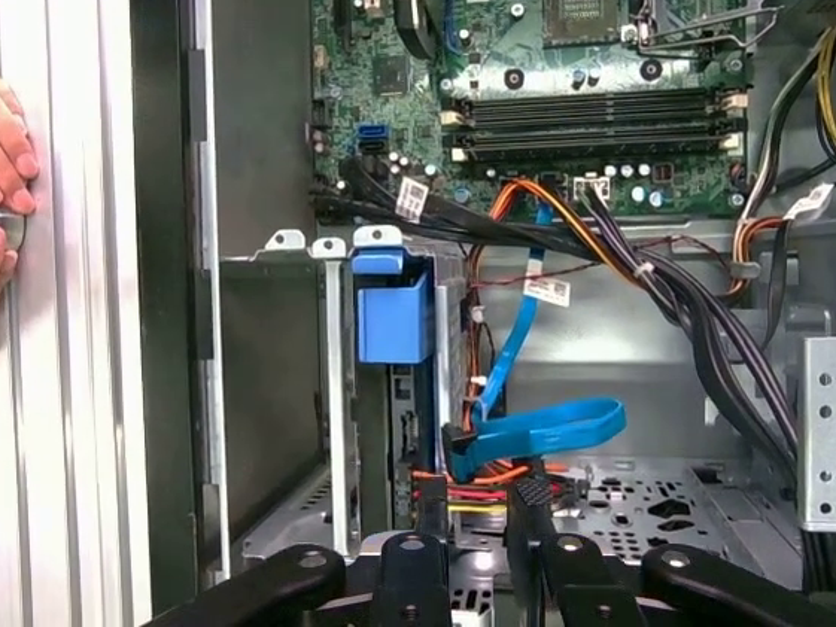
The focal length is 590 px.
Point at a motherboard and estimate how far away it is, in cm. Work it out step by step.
Position in the image: (494, 46)
Endpoints: (313, 65), (748, 65)
Size in pixels = 748 - 313 = 435 px
Physical size ≈ 24.6 cm
Distance = focal length * physical size / size in pixels = 590 * 24.6 / 435 = 33.4 cm
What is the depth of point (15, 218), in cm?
40.8
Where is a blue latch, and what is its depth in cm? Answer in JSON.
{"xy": [589, 422], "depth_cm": 19.3}
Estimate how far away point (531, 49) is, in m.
0.34
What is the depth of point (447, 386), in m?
0.22
